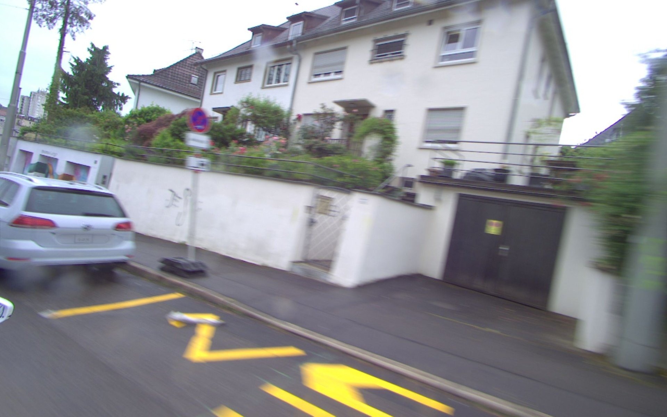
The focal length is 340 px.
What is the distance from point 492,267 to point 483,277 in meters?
0.29

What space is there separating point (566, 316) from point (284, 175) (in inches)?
270

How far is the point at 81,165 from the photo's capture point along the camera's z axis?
1429 centimetres

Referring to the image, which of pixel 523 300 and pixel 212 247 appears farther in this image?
pixel 212 247

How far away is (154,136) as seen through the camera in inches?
565

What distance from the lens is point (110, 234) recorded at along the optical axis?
5146 mm

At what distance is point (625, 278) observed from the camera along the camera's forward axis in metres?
4.44

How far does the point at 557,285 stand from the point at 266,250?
20.3 ft

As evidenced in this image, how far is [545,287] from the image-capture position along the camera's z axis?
23.2 ft

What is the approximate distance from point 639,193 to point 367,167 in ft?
19.0

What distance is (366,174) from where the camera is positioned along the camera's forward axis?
9.33 metres

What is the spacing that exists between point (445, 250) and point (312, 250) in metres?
3.27

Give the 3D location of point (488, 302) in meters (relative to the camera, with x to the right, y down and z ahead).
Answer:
(3.06, 1.63, 6.85)

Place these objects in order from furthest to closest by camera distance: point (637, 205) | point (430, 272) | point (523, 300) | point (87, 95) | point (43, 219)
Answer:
point (87, 95) → point (430, 272) → point (523, 300) → point (43, 219) → point (637, 205)

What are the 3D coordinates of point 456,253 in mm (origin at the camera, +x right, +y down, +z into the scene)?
(2914, 824, 8191)

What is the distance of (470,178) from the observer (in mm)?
8424

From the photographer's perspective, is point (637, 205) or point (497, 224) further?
point (497, 224)

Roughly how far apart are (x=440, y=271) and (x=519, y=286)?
69.1 inches

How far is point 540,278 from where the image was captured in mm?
7145

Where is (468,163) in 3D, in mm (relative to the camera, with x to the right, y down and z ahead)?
(4435, -1731, 11390)

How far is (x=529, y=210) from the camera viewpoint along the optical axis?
24.3ft

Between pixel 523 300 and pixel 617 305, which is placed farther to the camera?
pixel 523 300

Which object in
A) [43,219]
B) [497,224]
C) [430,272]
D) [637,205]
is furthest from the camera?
[430,272]
